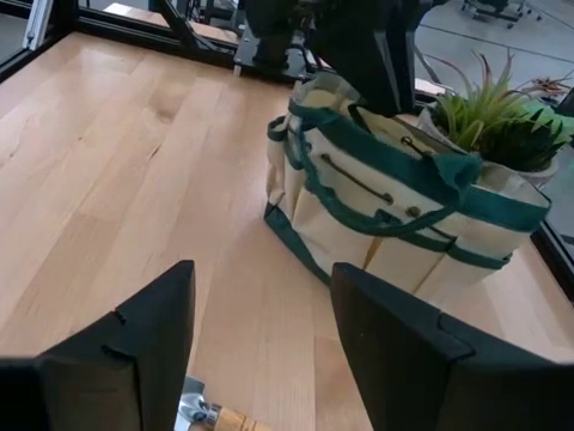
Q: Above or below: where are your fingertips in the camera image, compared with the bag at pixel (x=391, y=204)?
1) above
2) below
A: 2) below
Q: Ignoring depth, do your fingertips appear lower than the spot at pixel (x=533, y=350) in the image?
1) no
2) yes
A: 1) no
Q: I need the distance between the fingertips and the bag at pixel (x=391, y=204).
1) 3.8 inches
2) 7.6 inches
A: 2) 7.6 inches
